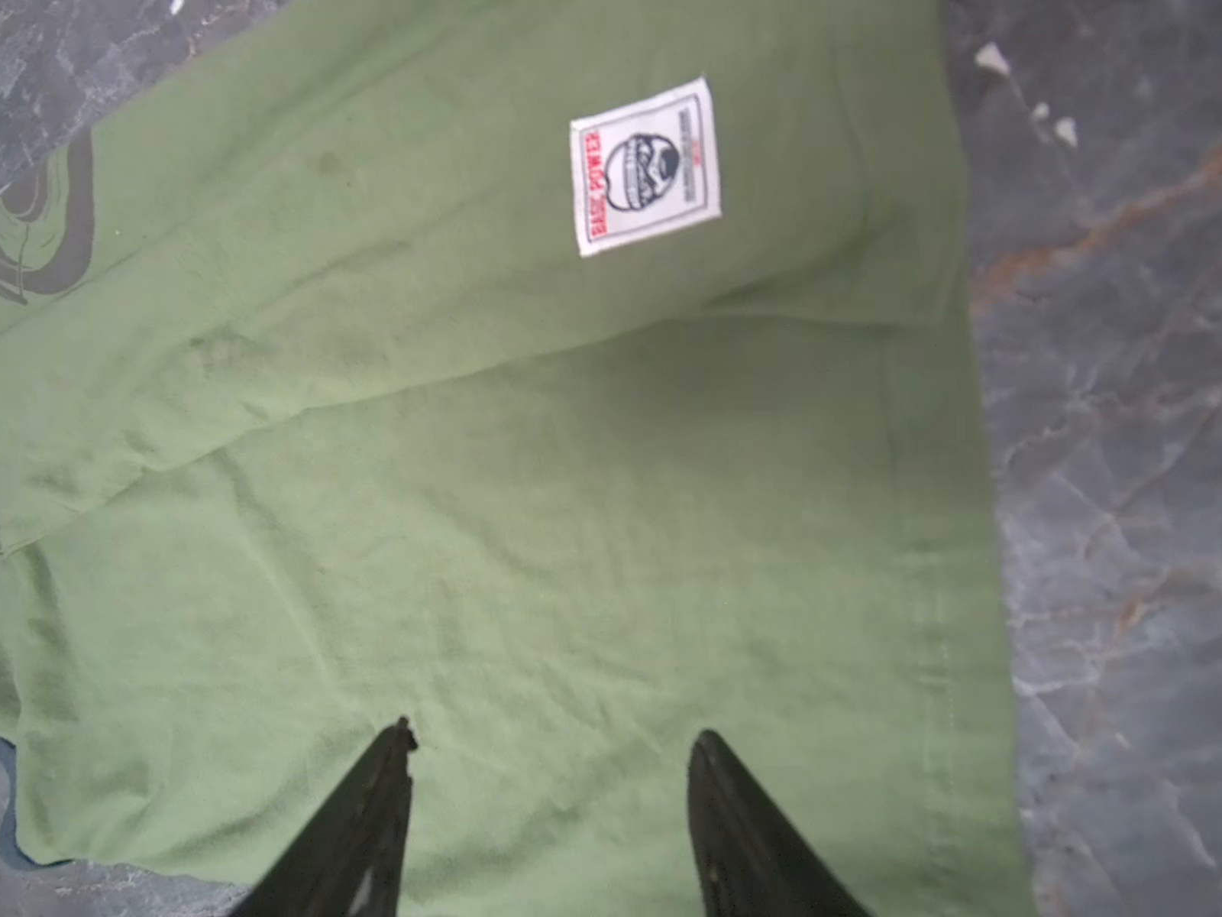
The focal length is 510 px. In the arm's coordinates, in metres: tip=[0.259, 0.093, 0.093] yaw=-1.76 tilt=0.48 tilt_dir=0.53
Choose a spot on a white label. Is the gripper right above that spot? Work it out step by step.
White label: pixel (645, 166)
Spot straight below the gripper: (628, 591)
Error right in the picture ≈ 0.004 m
Error up in the picture ≈ 0.125 m
Picture right, in the arm's axes = (cos(yaw), sin(yaw)) = (cos(-1.76), sin(-1.76)) = (-0.188, -0.982)
Picture up, in the arm's axes = (-sin(yaw), cos(yaw)) = (0.982, -0.188)
Move = error right × picture right + error up × picture up = 0.004 × (-0.188, -0.982) + 0.125 × (0.982, -0.188) = (0.122, -0.027) m
New position = tip + move = (0.259, 0.093) + (0.122, -0.027) = (0.381, 0.066) m
Distance to move = √(0.122² + (-0.027)²) = 0.125 m
Lined up (within 0.02 m)? 0.125 ≥ 0.02, so no
